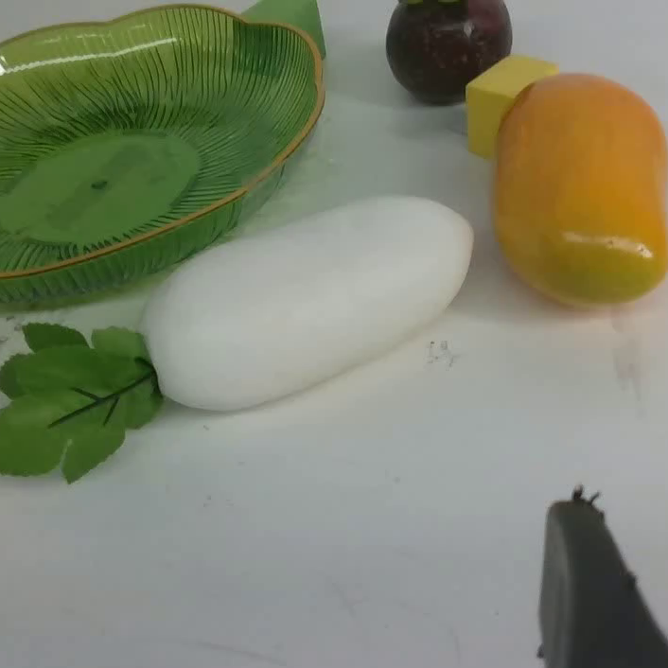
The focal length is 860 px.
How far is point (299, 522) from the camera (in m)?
0.27
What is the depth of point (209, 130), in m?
0.46
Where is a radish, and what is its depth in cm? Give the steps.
Location: (307, 297)
Edge pixels: (151, 358), (473, 238)
Size in pixels = √((473 − 151)² + (358 − 238)²) = 344 px
Real size ≈ 12.0 cm
Distance = focal length × real size / size in pixels = 860 × 12.0 / 344 = 30.0 cm
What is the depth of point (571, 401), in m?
0.29
